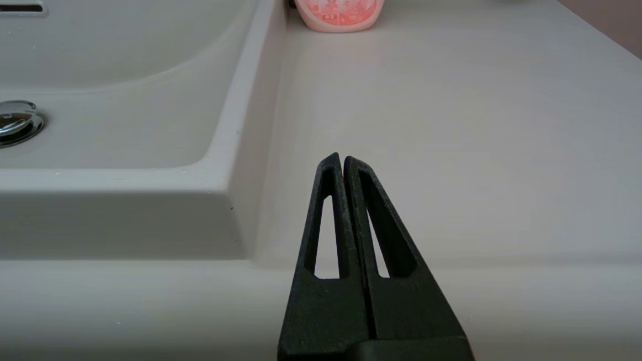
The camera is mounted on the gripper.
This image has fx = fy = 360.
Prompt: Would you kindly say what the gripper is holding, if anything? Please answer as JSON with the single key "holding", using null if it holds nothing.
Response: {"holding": null}

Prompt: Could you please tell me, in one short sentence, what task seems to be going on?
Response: The gripper seems to be working in a washing area, though the exact task isn't clear.

Prompt: Less than 20 centimetres between the lens and the spot at (398, 112)? Return a boolean.
Response: false

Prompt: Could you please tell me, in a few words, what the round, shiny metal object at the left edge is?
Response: A chrome drain plug

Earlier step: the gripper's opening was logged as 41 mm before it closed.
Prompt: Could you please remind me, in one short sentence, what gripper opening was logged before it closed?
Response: The gripper's opening was logged as 41 mm.

Prompt: Determine whether the spot at (269, 186) or the counter @ (461, 121) is closer to the camera.
Response: The spot at (269, 186) is in front.

Prompt: Quick one: the spot at (41, 165) nearer the lens than the spot at (65, 270)? Return a boolean.
Response: false

